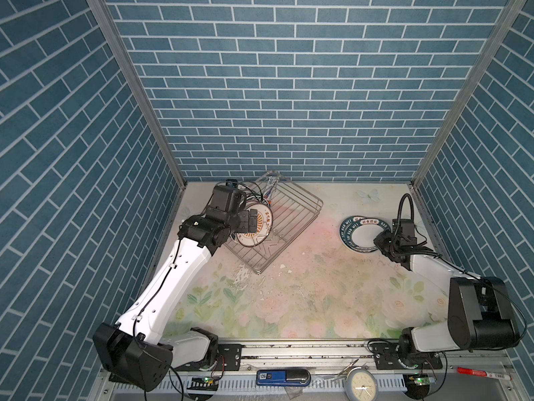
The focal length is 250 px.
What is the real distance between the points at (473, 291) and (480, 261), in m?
0.516
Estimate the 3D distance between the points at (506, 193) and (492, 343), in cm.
52.2
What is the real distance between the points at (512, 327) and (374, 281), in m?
0.490
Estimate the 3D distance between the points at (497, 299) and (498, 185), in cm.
48.8
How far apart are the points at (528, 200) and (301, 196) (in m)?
0.736
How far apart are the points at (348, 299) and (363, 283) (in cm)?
8.5
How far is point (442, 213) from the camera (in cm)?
107.0
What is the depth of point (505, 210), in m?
0.757
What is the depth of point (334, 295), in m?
0.882
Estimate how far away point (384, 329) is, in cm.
81.0
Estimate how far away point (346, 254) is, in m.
0.983
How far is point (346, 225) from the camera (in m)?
1.044
